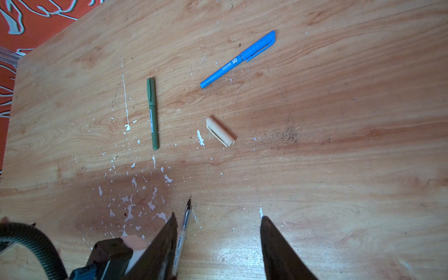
Which direction would be a mistaken instruction for sliding from the green pen at (152, 113) over to the loose tan cap at (220, 132) in this image, right or left?
left
To grab the green pen at (152, 113), should the operator jog the gripper to the right or left, as seen in the camera image?
left
